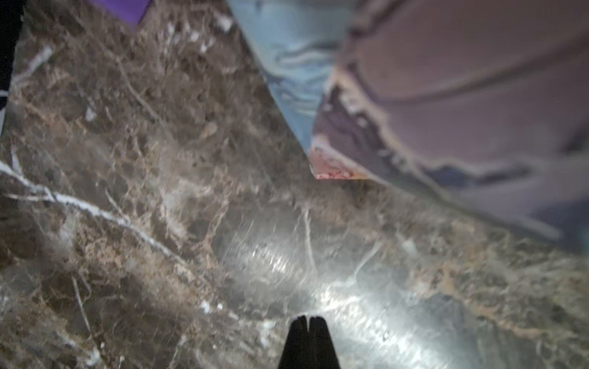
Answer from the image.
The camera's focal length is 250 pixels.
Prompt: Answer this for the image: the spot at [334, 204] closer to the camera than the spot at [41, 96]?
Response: yes

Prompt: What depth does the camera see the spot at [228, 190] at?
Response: 0.151m

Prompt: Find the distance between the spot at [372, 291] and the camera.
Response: 0.140m

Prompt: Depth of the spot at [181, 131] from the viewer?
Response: 0.153m

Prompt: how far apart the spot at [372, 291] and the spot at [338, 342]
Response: 0.038m

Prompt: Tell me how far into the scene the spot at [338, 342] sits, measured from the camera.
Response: 0.150m

